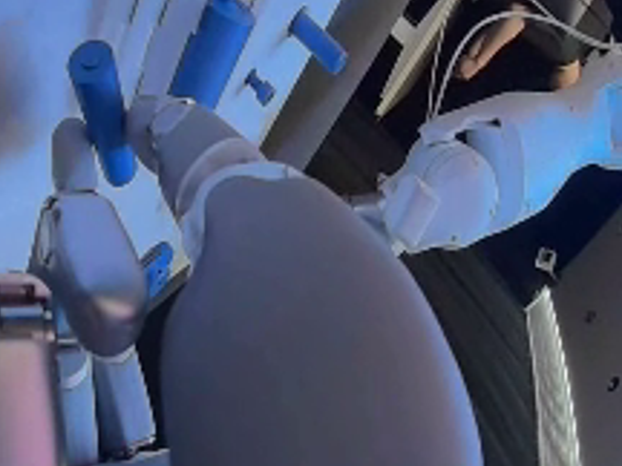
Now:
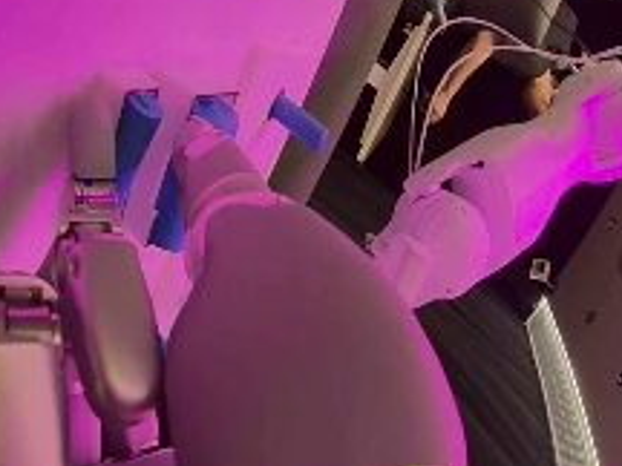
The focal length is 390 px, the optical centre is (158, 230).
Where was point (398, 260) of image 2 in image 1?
[407, 199]
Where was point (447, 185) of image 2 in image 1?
[462, 136]
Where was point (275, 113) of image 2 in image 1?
[295, 30]
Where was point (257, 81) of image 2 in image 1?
out of view
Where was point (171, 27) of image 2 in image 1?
out of view
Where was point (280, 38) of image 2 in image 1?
out of view
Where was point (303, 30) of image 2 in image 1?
out of view
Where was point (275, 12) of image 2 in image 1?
out of view
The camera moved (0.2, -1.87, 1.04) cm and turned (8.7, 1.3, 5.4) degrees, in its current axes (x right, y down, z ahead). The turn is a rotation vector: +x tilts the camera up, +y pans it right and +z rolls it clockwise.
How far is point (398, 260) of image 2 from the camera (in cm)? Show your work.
Same point in image 1: (407, 199)
Lens distortion: too large to triangulate
Estimated depth ≈ 35.0 cm
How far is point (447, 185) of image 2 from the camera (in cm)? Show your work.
Same point in image 1: (462, 136)
Lens distortion: too large to triangulate
Estimated depth ≈ 33.9 cm
